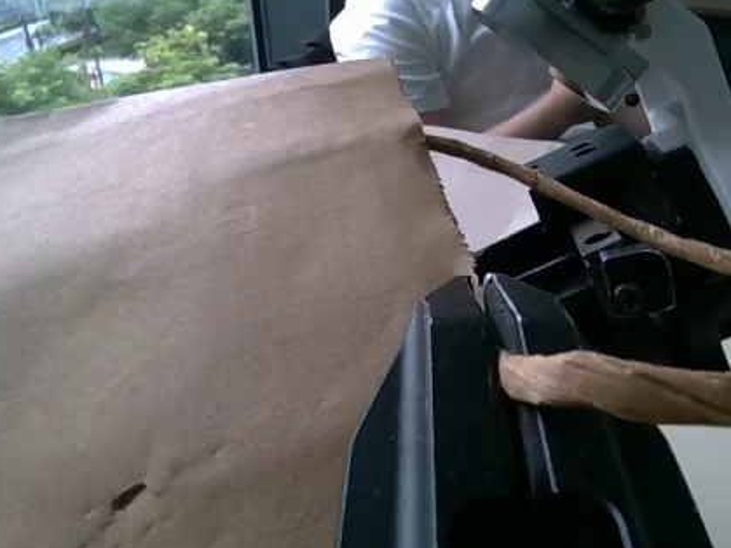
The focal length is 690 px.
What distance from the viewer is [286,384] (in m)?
0.109

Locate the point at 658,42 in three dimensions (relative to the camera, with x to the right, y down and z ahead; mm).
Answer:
(60, -48, 137)

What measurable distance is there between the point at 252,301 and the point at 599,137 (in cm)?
8.9

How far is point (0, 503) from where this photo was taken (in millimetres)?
107

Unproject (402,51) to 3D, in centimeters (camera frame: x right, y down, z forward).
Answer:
(4.9, -29.2, 90.3)

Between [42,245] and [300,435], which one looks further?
[42,245]

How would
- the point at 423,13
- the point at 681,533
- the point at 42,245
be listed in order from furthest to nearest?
the point at 423,13
the point at 42,245
the point at 681,533

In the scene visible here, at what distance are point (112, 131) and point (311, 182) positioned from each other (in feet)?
0.194

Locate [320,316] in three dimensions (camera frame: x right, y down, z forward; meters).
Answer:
(-0.007, 0.007, 0.118)

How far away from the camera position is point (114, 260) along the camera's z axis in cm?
13.5

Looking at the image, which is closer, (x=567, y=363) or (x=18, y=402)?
(x=567, y=363)

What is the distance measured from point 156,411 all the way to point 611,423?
73mm

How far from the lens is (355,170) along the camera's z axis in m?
0.146

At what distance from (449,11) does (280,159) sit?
2.735 feet

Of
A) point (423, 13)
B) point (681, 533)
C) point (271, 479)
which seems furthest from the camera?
point (423, 13)

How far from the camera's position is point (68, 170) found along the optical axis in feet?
0.535

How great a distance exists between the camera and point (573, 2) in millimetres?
133

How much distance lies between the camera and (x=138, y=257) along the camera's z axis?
0.135 metres

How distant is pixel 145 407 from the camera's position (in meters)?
0.112

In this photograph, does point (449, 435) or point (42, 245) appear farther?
point (42, 245)

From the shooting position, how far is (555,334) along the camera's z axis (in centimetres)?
7.3
